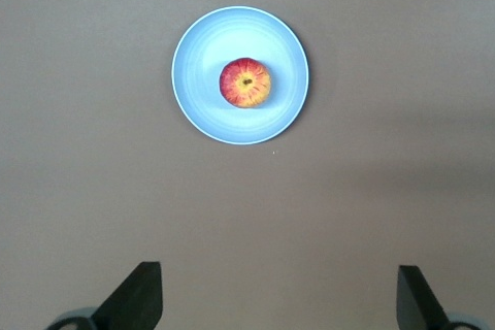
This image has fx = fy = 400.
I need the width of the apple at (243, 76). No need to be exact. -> Approximately 7 centimetres.
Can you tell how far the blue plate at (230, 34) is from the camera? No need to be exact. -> Approximately 59 centimetres.
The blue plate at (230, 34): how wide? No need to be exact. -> Approximately 20 centimetres.
